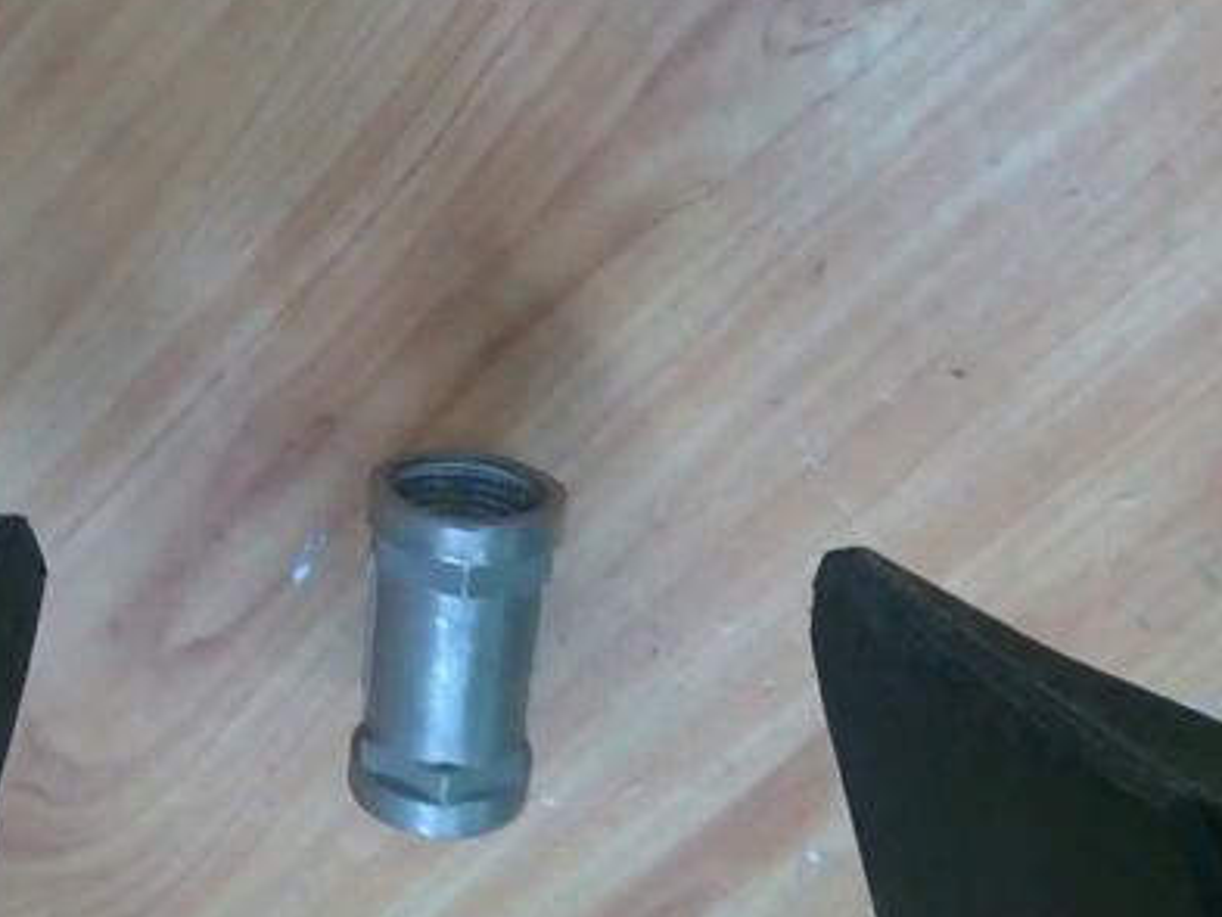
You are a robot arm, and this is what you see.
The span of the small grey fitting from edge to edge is 0.8 inches.
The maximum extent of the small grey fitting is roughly 2.0 inches.
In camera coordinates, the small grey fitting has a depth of 6.7 inches.
